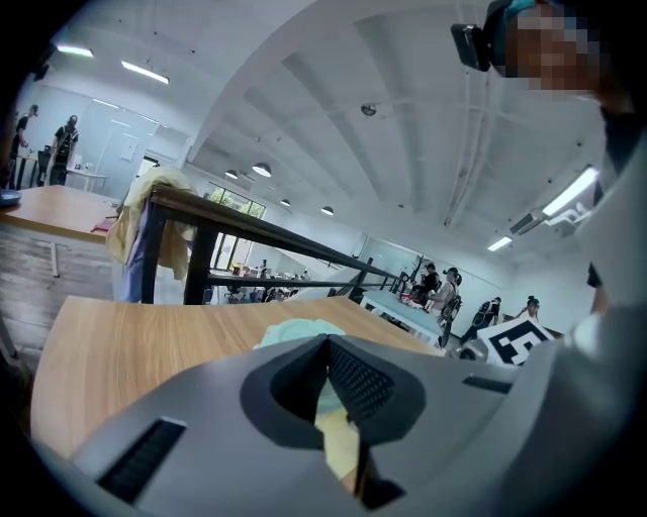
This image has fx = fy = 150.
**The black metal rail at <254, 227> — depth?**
~476 mm

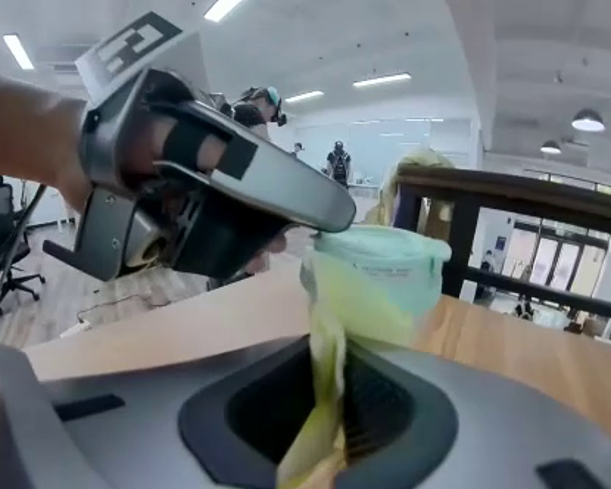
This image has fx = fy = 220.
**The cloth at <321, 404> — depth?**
~95 mm

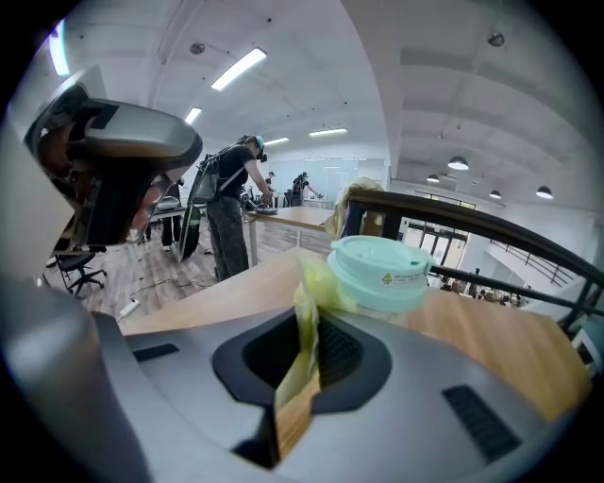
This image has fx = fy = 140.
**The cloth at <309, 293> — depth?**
~98 mm

